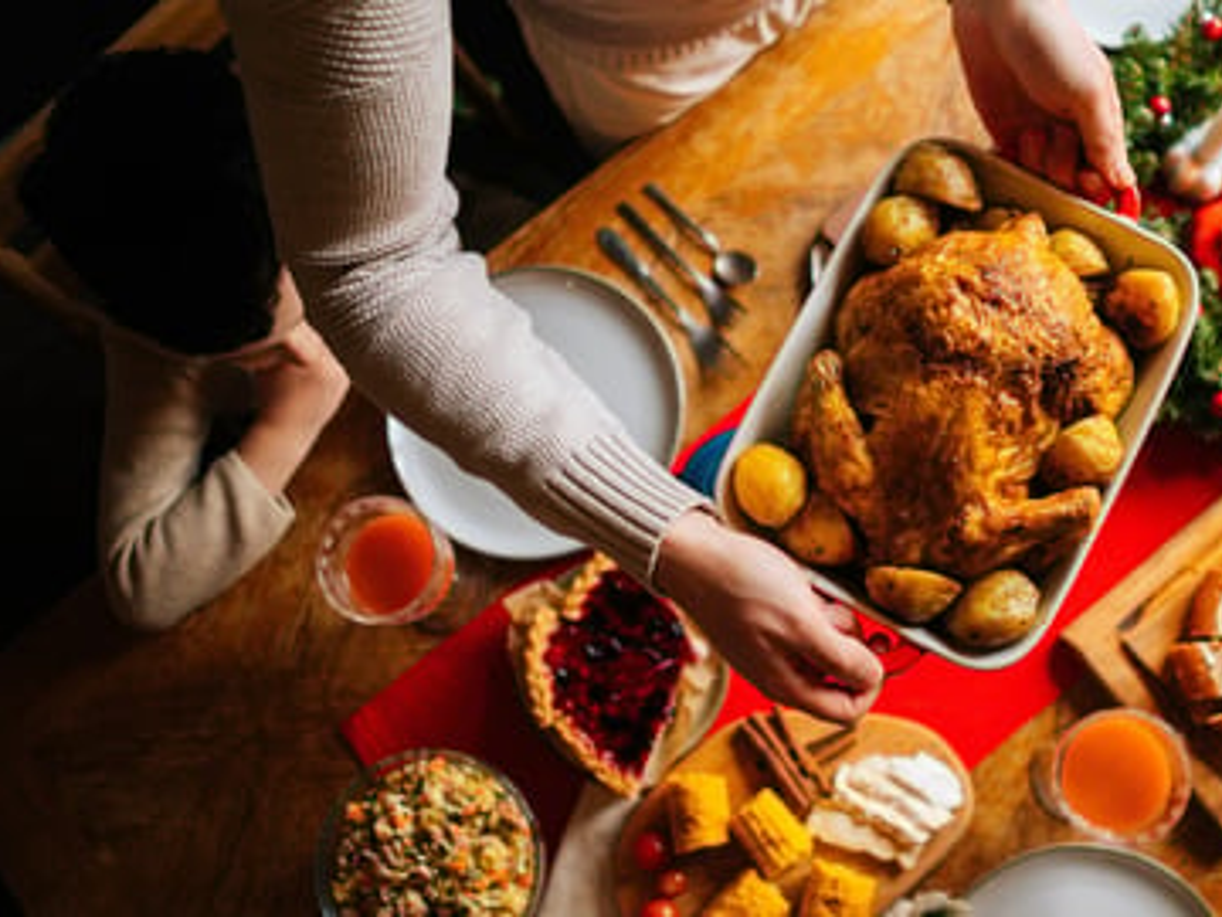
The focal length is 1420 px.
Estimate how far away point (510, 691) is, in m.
1.224
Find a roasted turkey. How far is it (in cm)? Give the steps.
Pixel: (962, 402)
Edges: (904, 565), (1026, 215)
Apparent size = √((1026 - 904)² + (565 - 215)²) = 371 px
Actual size ≈ 24.8 cm
Depth = focal length · actual size / apparent size = 1420 · 24.8 / 371 = 94.9 cm
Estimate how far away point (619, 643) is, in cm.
120.0
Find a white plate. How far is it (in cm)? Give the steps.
Pixel: (595, 361)
Edges: (442, 528), (639, 307)
Apparent size = √((639 - 442)² + (528 - 307)²) = 296 px
Actual size ≈ 26.0 cm
Depth = focal length · actual size / apparent size = 1420 · 26.0 / 296 = 124.7 cm
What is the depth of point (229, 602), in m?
1.246
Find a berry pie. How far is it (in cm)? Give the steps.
Pixel: (609, 670)
Edges: (602, 555), (619, 793)
Apparent size = √((619 - 602)² + (793 - 555)²) = 239 px
Actual size ≈ 19.9 cm
Depth = focal length · actual size / apparent size = 1420 · 19.9 / 239 = 118.2 cm
